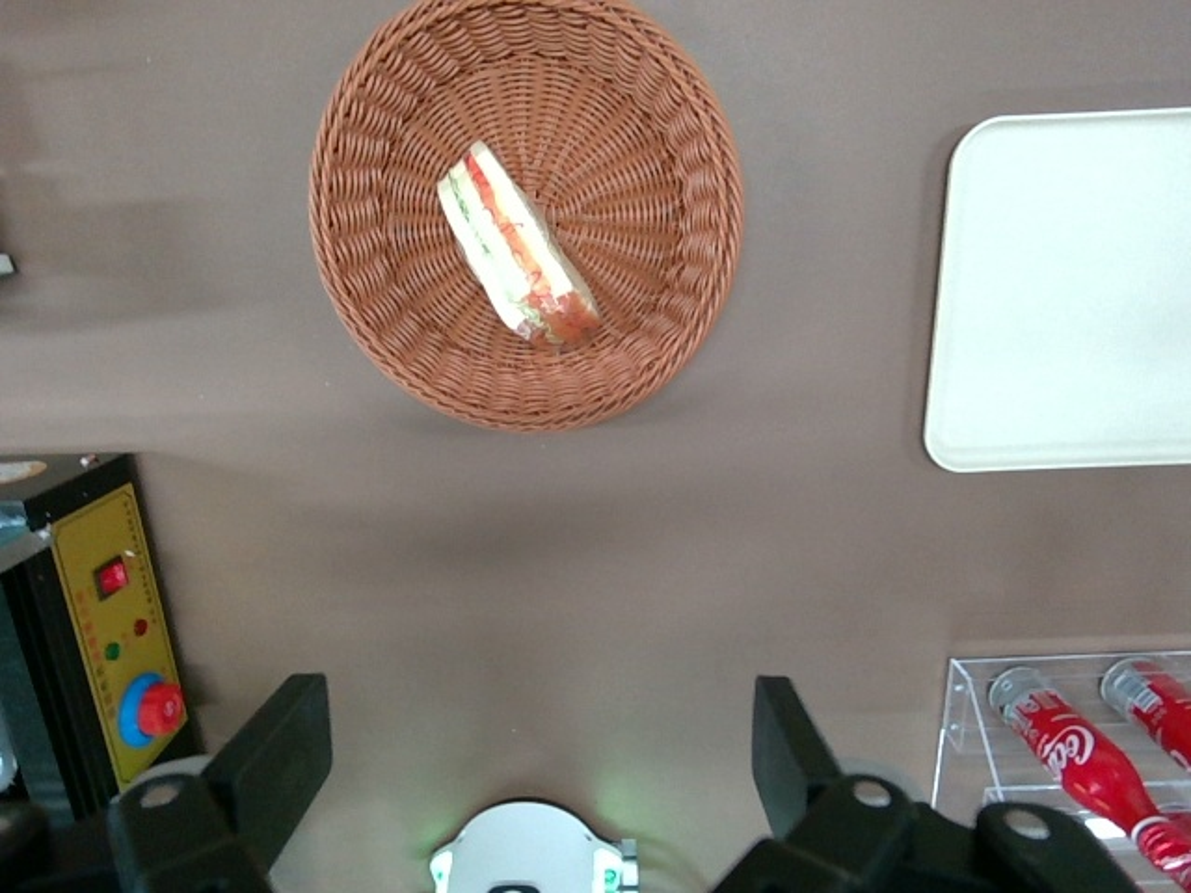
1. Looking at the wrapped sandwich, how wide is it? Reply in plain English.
About 5.3cm, judging by the image.
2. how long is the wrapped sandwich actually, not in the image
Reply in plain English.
I'd guess 15.1cm.
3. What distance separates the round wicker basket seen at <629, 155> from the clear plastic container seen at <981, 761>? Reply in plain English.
Around 63.4cm, point to point.
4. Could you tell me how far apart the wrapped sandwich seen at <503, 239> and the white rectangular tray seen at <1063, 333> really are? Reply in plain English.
It comes to 43.4cm.
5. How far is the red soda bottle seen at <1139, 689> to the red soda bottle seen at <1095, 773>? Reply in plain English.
Somewhere around 13.5cm.
